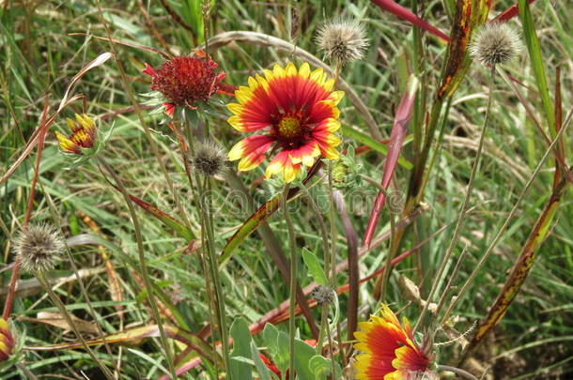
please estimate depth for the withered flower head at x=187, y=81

The z-distance from the camera to the withered flower head at x=187, y=81 is 60.4 centimeters.

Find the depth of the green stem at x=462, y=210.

The distance between the lens and the green stem at x=462, y=210 is 64.2 centimeters.

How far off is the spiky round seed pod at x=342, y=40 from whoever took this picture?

From the lens, the spiky round seed pod at x=342, y=40 is about 66.8 centimeters away.

